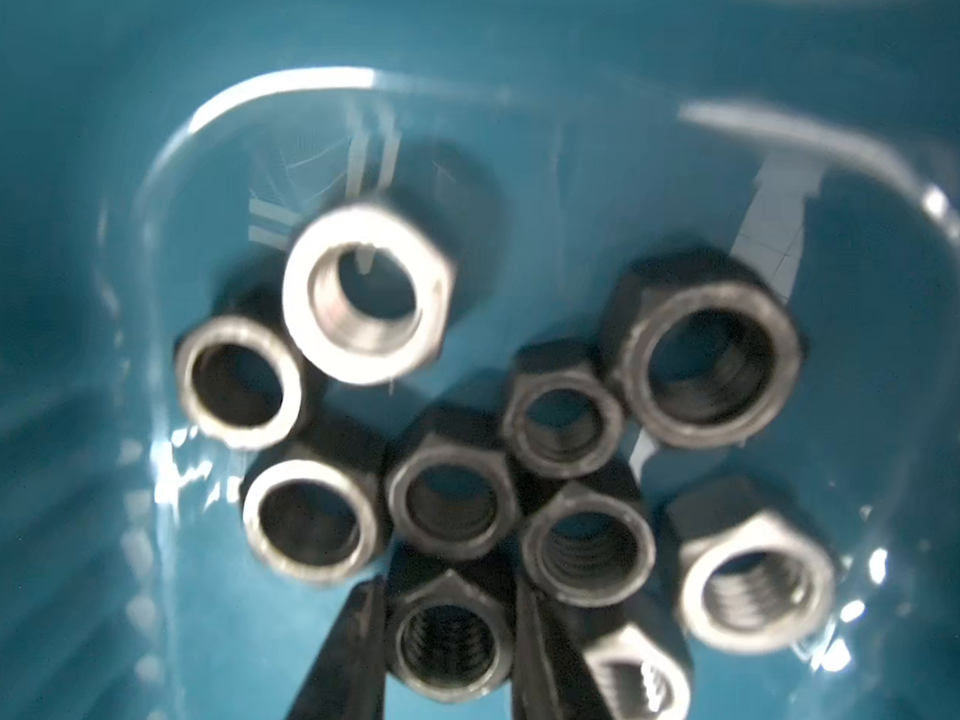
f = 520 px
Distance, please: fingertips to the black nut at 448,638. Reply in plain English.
Measured from the fingertips, the black nut at 448,638 is 6 mm away.
